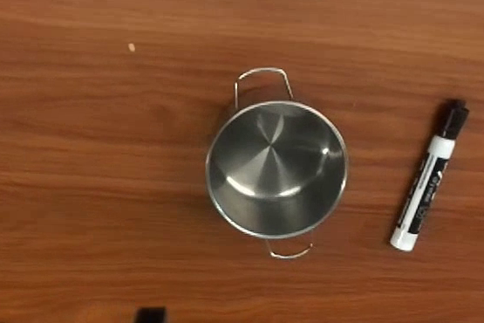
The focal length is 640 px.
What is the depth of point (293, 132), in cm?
48.4
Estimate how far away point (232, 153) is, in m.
0.490
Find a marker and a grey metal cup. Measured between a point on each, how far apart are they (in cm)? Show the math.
Marker: pixel (420, 197), depth ≈ 50.0 cm
Grey metal cup: pixel (277, 160), depth ≈ 49.5 cm
Offset in the image plane ≈ 11.6 cm
Depth offset = 50.0 − 49.5 = 0.5 cm
Straight-line distance = √(offset in the image plane² + depth offset²) = √(11.6² + 0.5²) = 11.6 cm
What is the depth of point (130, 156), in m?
0.491
